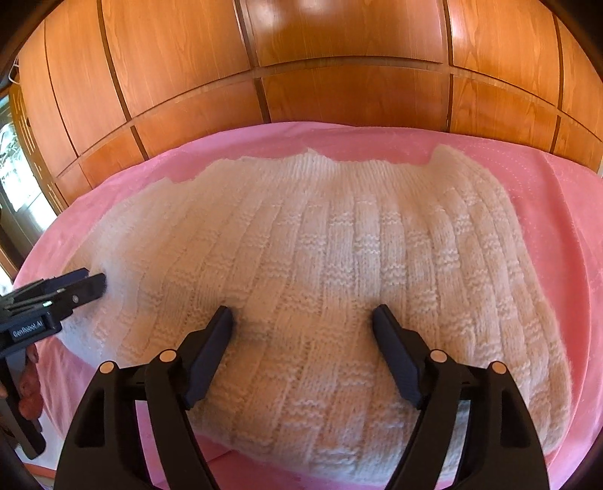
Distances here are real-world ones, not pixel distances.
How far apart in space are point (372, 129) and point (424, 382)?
1.142 ft

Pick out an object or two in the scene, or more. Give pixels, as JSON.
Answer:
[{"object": "white knitted garment", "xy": [320, 271]}, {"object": "window", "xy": [15, 166]}, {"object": "pink bed cover", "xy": [565, 211]}]

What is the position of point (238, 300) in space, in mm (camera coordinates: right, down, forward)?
(-32, 26, 113)

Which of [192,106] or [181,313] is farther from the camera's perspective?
[192,106]

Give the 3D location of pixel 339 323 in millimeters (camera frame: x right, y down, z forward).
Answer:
(17, 34, 103)

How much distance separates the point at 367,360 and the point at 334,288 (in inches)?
1.55

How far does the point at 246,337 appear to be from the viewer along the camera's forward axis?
0.336 ft

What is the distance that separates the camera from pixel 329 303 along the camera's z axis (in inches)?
4.31

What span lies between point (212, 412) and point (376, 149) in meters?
0.31

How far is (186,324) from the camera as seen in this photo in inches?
4.32

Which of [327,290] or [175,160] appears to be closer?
[327,290]

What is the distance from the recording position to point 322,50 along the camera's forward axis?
0.939ft

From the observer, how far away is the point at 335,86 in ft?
1.08

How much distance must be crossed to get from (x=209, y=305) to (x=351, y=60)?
41.5 cm

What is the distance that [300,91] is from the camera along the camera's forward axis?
34.8 centimetres

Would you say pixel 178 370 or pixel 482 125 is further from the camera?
pixel 482 125

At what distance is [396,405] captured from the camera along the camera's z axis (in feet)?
0.24

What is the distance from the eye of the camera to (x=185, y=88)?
1.164 feet
